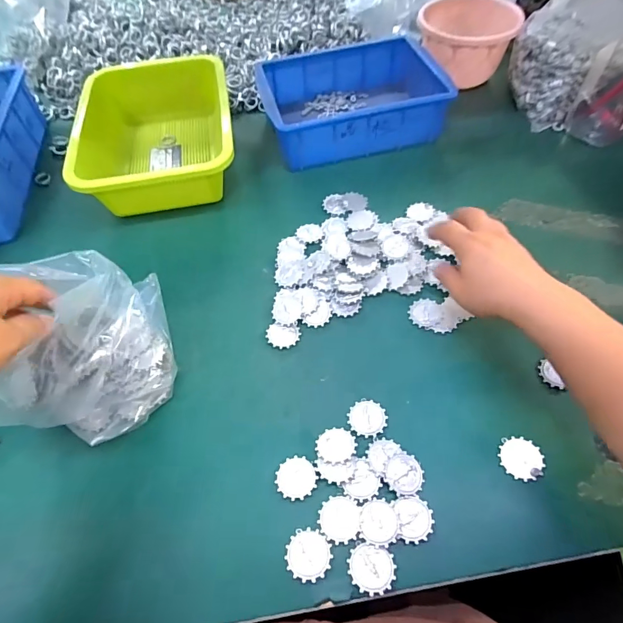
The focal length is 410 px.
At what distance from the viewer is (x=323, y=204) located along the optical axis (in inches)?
20.44

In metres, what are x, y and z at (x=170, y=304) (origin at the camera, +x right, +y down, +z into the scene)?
(-0.153, -0.008, 0.445)

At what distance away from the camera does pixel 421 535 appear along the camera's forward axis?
1.020 ft

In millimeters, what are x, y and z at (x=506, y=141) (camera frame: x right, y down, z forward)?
(274, -239, 576)

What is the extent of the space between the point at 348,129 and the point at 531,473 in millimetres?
438

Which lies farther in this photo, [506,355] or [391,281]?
[391,281]

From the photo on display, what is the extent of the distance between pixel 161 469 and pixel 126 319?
5.23 inches

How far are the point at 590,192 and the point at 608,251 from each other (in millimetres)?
99

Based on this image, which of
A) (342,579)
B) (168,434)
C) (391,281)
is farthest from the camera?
(391,281)

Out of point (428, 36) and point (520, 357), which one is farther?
point (428, 36)

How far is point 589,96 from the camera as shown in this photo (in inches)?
21.64

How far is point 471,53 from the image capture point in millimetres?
585

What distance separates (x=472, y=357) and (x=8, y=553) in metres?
0.42

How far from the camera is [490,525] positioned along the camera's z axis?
31.8 cm

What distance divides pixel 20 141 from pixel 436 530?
2.273 ft

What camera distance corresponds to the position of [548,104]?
1.874 ft

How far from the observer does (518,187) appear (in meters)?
0.51

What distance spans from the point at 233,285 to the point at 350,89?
0.40 meters

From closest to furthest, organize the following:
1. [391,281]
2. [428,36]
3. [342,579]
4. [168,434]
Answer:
[342,579], [168,434], [391,281], [428,36]

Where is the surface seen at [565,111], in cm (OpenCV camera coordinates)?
(35.2, -27.8, 57.0)

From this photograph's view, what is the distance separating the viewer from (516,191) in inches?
20.11

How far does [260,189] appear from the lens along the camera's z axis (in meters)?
0.54

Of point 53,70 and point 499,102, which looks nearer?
point 499,102
